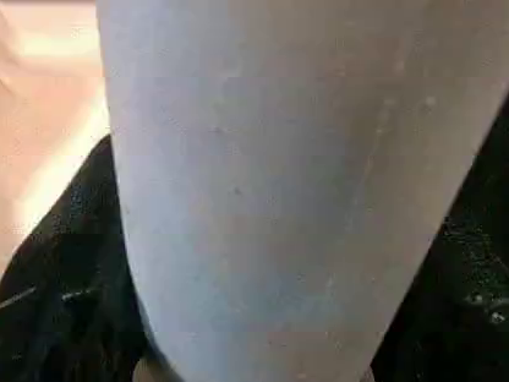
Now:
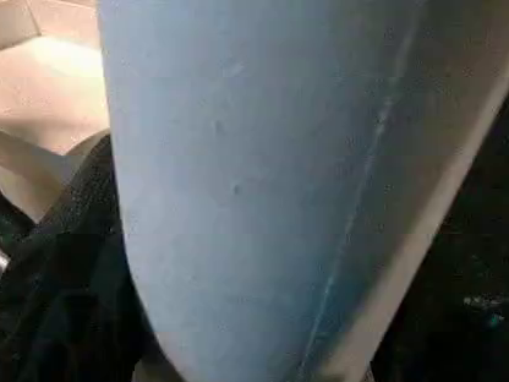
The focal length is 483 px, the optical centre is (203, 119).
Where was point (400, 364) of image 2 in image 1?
on the gripper
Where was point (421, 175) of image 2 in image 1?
on the gripper
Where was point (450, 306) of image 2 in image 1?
on the gripper
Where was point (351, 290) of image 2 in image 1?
on the gripper
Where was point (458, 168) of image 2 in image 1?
on the gripper
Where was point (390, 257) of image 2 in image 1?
on the gripper
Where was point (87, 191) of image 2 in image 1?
on the gripper
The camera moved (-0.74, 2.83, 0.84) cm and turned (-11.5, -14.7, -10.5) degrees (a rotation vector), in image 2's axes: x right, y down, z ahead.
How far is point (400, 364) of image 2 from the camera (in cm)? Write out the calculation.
In image 1: it moves with the camera, so can't triangulate
Depth ≈ 7.4 cm
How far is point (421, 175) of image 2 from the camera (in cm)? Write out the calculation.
In image 1: it moves with the camera, so can't triangulate
Depth ≈ 5.2 cm
